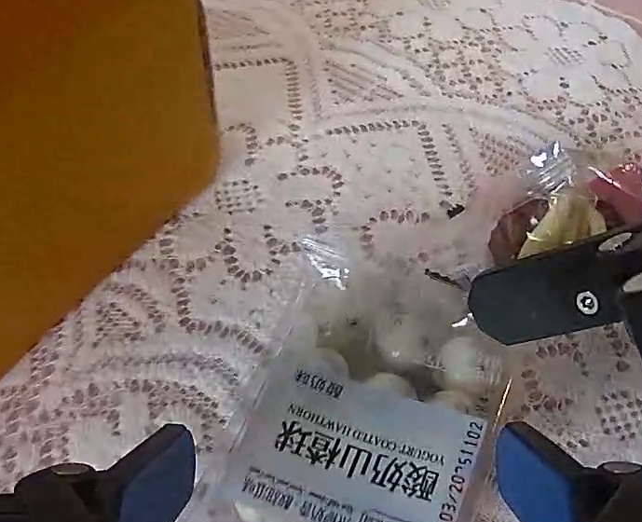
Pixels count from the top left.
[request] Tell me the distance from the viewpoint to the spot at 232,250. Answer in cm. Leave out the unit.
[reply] 20.4
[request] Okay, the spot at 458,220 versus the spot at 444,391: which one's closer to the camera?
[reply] spot at 444,391
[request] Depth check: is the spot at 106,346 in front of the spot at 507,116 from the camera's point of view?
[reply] yep
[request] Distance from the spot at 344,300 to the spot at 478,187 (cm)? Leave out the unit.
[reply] 6.0
